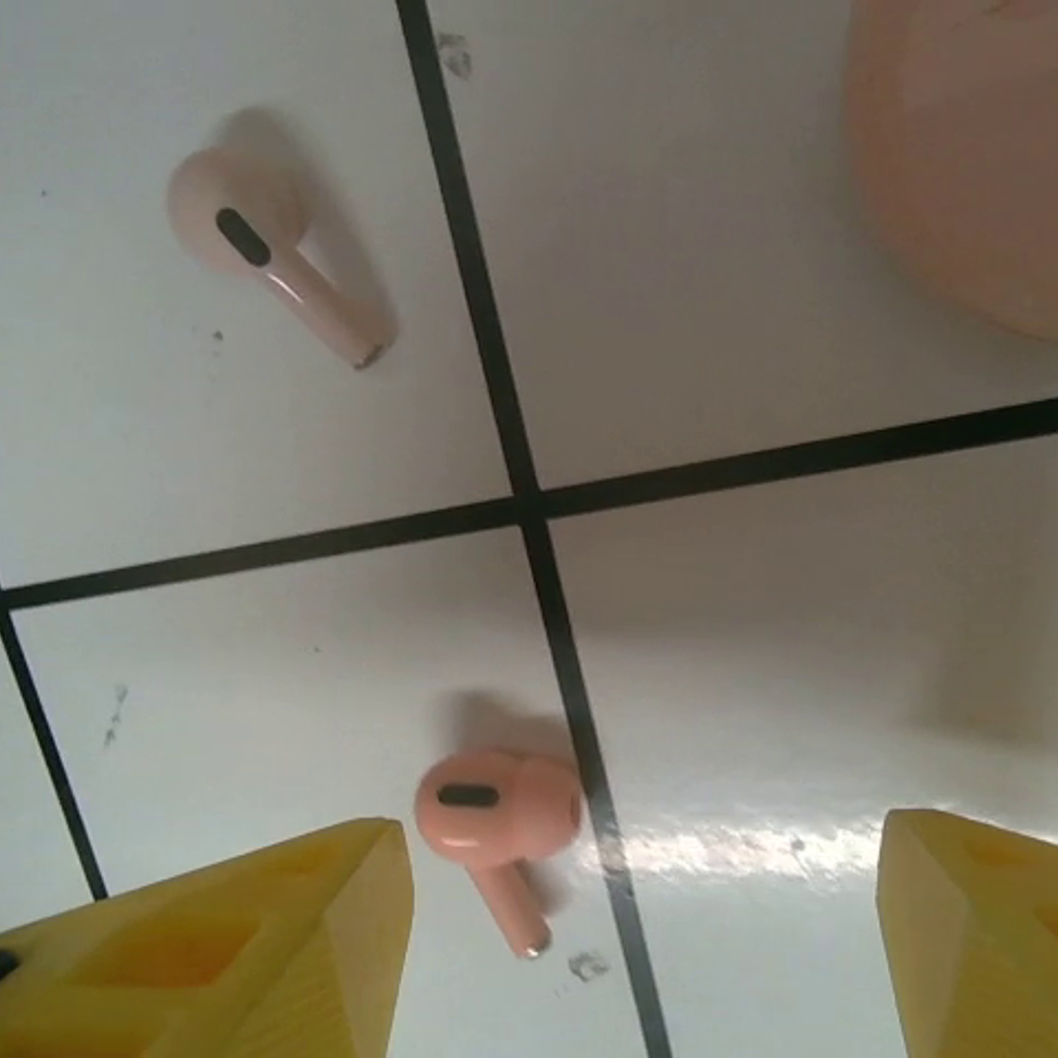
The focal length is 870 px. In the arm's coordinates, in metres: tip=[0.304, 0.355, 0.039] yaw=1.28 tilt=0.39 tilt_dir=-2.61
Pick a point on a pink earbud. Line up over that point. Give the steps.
Pink earbud: at (494, 810)
Going straight down, the gripper lands at: (695, 757)
Gap right in the image ≈ -0.024 m
Gap up in the image ≈ -0.006 m
Image right, in the arm's axes = (cos(yaw), sin(yaw)) = (cos(1.28), sin(1.28)) = (0.287, 0.958)
Image up, in the arm's axes = (-sin(yaw), cos(yaw)) = (-0.958, 0.287)
Move = gap right * image right + gap up * image up = -0.024 * (0.287, 0.958) + (-0.006) * (-0.958, 0.287) = (-0.001, -0.025) m
Goal = tip + move = (0.304, 0.355) + (-0.001, -0.025) = (0.303, 0.330) m
Distance to move = sqrt((-0.001)^2 + (-0.025)^2) = 0.025 m
Already lined up (within 0.02 m)? 0.025 >= 0.02, so no
